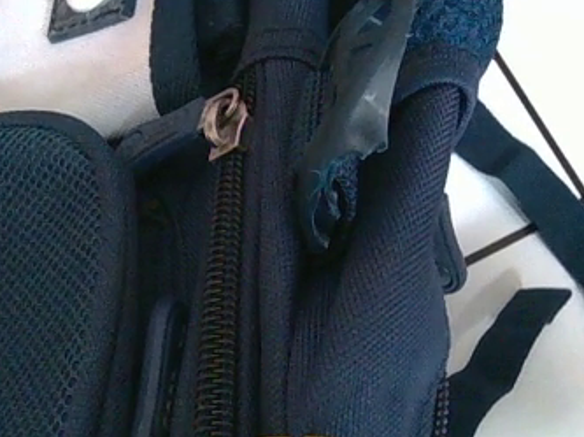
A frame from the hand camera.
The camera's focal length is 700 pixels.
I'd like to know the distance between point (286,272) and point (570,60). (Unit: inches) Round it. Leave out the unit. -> 9
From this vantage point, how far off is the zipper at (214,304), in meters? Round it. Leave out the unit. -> 0.13
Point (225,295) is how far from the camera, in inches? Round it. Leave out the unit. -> 5
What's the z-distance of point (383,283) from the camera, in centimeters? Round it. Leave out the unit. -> 11
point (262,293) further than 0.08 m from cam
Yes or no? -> yes
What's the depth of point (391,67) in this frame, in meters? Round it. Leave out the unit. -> 0.12
